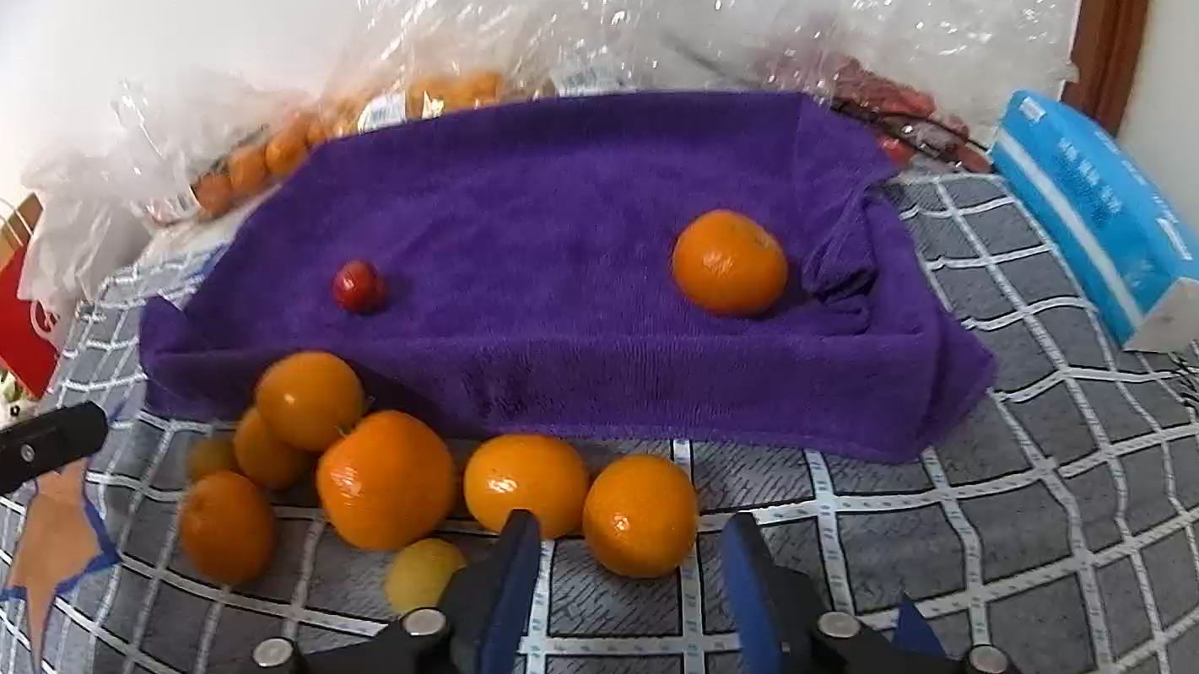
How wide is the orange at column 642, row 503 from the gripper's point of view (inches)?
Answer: 1.2
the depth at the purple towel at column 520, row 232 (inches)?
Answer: 9.5
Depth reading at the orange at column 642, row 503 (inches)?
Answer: 5.1
